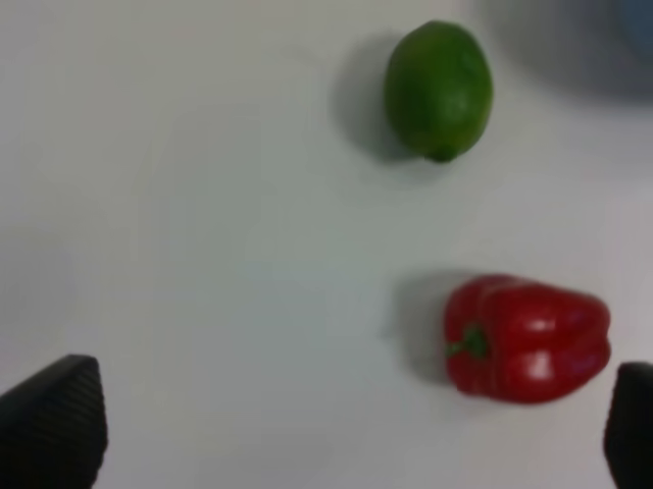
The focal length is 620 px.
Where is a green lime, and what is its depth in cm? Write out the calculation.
Position in the image: (439, 89)
Endpoints: (417, 153), (460, 26)
Size in the image = √((460 - 417)² + (153 - 26)²) = 134 px
Actual size ≈ 7.1 cm
Depth = focal length · actual size / size in the image = 620 · 7.1 / 134 = 32.9 cm
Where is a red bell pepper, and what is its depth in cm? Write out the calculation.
Position in the image: (526, 340)
Endpoints: (445, 326), (609, 357)
Size in the image = √((609 - 445)² + (357 - 326)²) = 167 px
Actual size ≈ 9.0 cm
Depth = focal length · actual size / size in the image = 620 · 9.0 / 167 = 33.4 cm
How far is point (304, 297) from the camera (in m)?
0.382
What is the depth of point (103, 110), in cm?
38.2
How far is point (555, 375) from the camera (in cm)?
31.9
